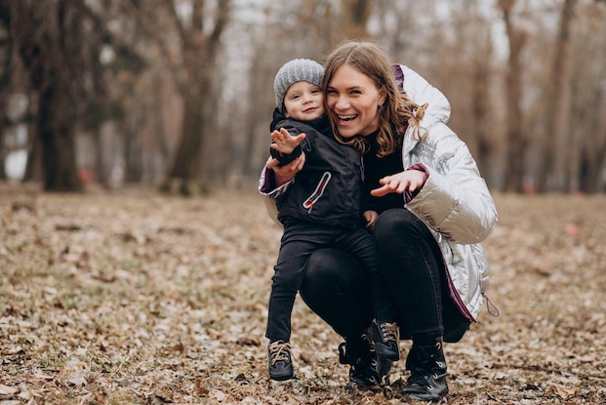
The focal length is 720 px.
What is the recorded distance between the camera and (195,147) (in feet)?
58.3

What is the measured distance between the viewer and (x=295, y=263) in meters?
3.40

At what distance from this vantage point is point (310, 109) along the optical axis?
3531mm

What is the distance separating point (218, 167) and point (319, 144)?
42.0 m

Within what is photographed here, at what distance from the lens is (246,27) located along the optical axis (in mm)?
17215

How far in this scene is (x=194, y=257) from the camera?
8.09 meters

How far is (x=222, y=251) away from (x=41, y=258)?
2488 mm

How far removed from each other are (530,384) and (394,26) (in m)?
21.8

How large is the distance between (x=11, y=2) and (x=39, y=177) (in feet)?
41.0

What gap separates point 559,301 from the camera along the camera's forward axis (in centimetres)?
706

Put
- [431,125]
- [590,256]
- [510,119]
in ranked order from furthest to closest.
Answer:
[510,119] > [590,256] > [431,125]

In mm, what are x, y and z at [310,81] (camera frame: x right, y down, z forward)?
(38, -593, 3531)

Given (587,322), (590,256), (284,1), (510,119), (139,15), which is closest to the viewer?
(587,322)

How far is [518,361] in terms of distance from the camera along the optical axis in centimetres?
473

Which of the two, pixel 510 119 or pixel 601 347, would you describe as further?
pixel 510 119

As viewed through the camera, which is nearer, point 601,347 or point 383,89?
point 383,89

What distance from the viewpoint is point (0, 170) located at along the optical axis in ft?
85.4

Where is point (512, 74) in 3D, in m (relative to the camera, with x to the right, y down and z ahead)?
(6.37, -3.88, 21.88)

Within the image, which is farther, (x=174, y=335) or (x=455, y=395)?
(x=174, y=335)

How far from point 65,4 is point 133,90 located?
13360 mm

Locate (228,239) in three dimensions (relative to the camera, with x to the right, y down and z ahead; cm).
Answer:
(-101, 50, 978)

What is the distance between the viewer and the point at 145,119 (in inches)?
1218

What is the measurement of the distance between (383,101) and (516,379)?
1814 mm
